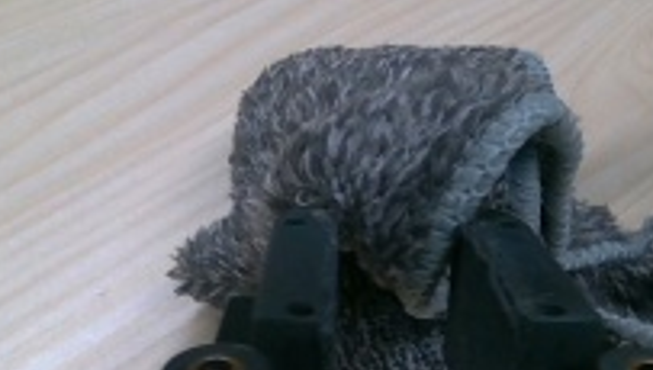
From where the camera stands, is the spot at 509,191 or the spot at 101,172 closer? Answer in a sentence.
Between the spot at 509,191 and the spot at 101,172, the one that comes first in depth is the spot at 509,191.
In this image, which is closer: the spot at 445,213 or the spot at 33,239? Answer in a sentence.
The nearer to the camera, of the spot at 445,213 and the spot at 33,239, is the spot at 445,213.
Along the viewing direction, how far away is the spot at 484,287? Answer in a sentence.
From the lens, the spot at 484,287 is about 3.5 inches away.
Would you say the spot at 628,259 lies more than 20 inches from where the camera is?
No
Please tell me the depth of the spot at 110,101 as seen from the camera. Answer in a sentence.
The camera is separated from the spot at 110,101 by 8.7 inches.
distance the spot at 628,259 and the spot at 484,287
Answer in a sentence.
Going straight from the spot at 628,259 to the spot at 484,287 covers 4.1 inches.
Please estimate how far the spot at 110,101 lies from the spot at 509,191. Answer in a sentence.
The estimated distance from the spot at 509,191 to the spot at 110,101 is 5.5 inches.
